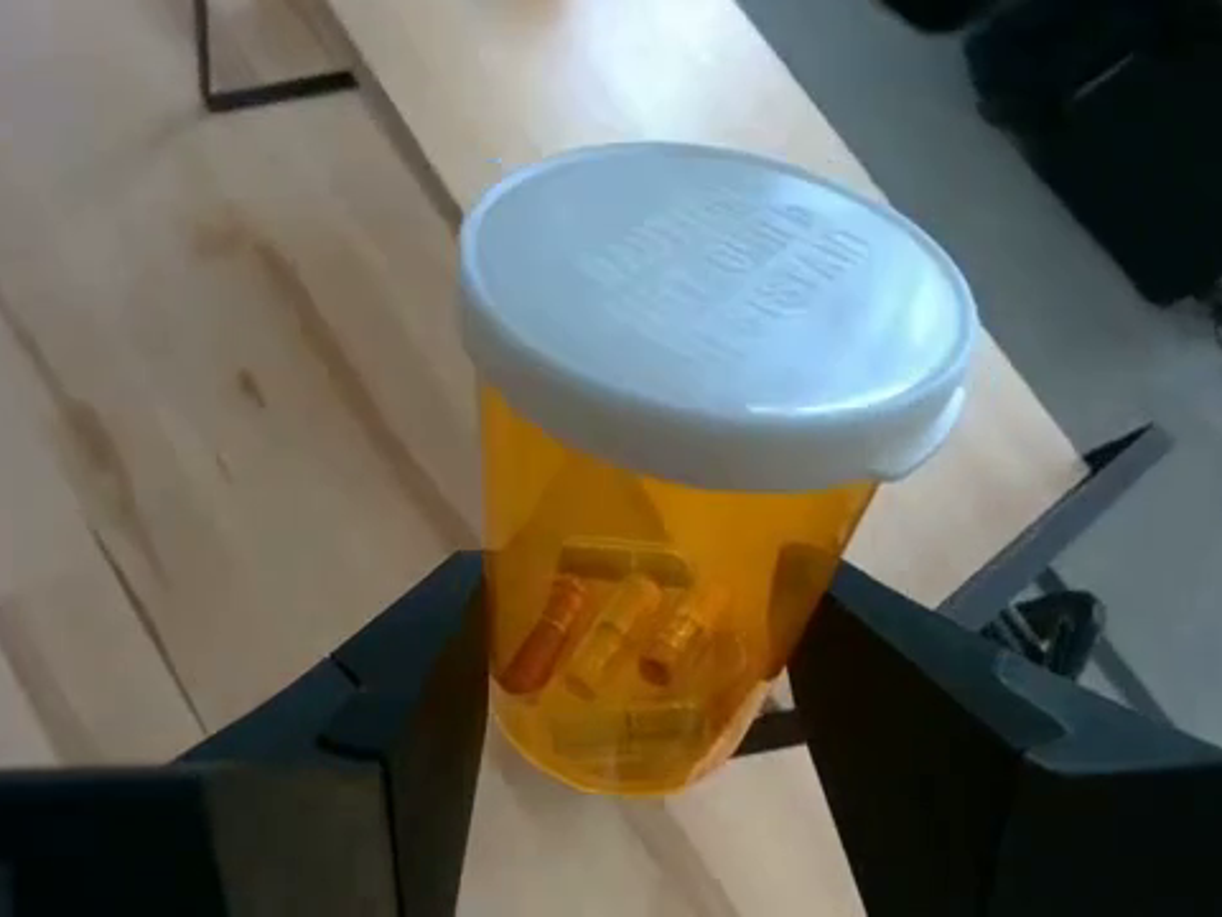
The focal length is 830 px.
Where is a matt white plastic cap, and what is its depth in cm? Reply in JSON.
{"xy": [721, 319], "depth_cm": 6.5}
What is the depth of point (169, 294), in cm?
37.8
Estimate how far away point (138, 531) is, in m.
0.332
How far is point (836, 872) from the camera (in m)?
0.382
